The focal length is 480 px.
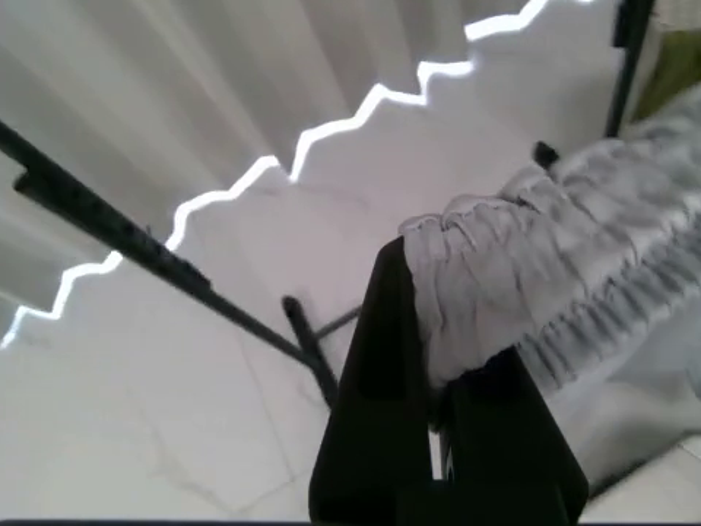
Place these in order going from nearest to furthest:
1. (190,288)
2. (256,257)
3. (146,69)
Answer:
(190,288) < (146,69) < (256,257)

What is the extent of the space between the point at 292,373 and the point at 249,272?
31.2 centimetres

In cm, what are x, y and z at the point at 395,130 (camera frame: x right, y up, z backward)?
(13.3, 37.4, -133.2)

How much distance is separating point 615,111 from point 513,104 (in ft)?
1.69

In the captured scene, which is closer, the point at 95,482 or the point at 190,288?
the point at 190,288

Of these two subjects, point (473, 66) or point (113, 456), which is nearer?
point (113, 456)

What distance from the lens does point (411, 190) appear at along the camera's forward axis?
48.21 inches

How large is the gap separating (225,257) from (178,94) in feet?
1.41

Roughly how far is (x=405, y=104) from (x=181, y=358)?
0.93 metres

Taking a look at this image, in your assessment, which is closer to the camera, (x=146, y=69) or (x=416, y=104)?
(x=146, y=69)

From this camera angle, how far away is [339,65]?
1.23 metres

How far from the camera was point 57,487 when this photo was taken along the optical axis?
1.17 meters

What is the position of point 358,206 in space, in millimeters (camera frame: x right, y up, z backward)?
(28, 149, -1254)

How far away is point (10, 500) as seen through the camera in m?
1.19

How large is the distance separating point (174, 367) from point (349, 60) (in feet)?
2.99

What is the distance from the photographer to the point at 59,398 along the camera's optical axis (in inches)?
50.25

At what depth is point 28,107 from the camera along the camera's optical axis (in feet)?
3.32

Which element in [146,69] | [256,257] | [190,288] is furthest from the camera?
[256,257]

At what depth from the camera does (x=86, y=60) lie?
1.00m

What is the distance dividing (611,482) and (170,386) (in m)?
0.99

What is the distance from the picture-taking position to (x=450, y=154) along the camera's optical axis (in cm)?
123.9

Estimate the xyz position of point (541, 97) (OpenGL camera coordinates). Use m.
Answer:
(0.517, 0.446, -1.233)

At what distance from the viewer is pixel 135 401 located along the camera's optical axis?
1205 millimetres
